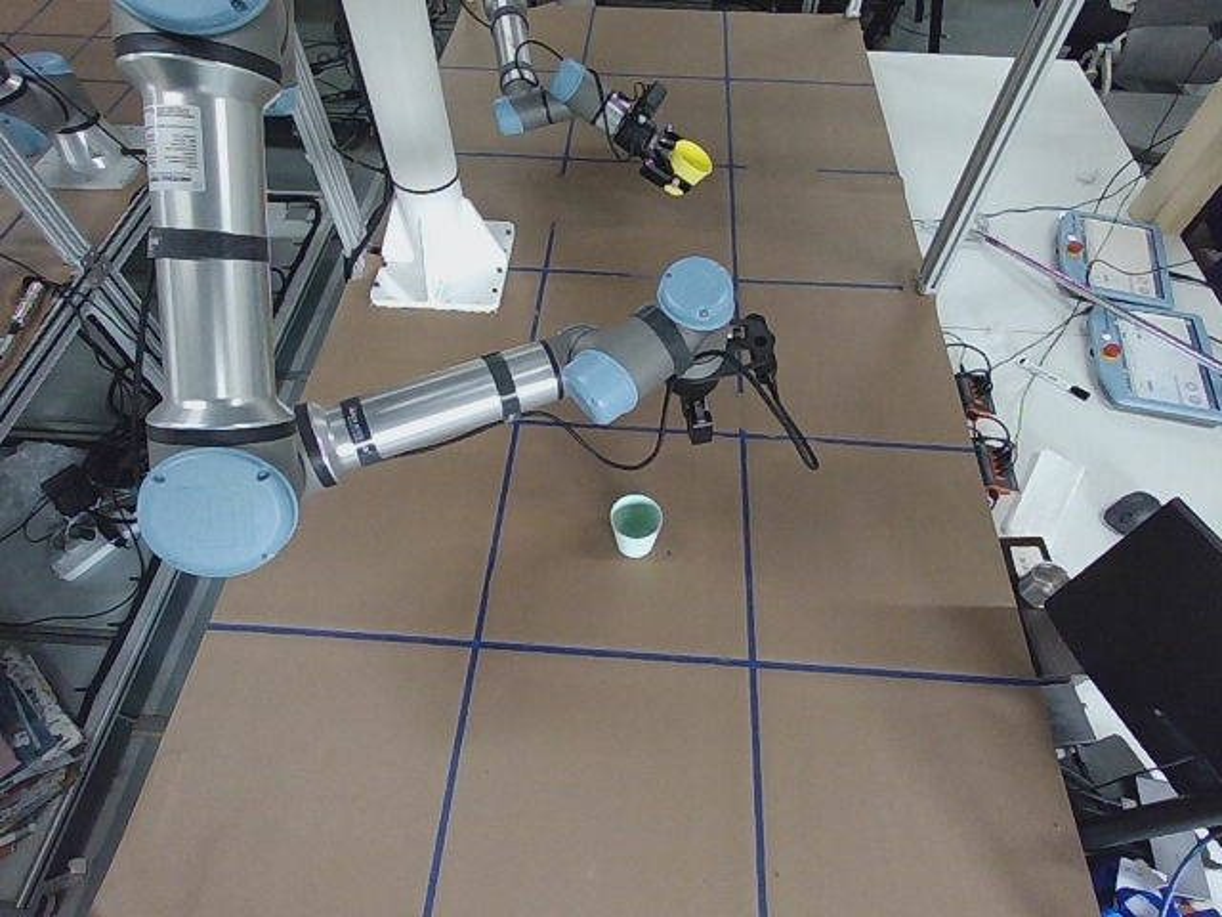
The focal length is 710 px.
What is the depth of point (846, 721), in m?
0.961
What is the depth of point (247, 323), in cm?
58.5
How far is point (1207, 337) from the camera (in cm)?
149.1
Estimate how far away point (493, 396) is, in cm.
79.0
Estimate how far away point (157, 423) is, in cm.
57.7
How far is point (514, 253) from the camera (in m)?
1.507
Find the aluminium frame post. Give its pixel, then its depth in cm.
(1051, 33), 101.5 cm
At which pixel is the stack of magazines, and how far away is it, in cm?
(41, 746), 151.8 cm
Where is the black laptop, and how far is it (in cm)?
(1144, 625), 83.0 cm
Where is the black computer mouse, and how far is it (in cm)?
(1125, 511), 123.2 cm
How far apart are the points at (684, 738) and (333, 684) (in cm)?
49.4
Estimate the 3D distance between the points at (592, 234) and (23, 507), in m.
1.766
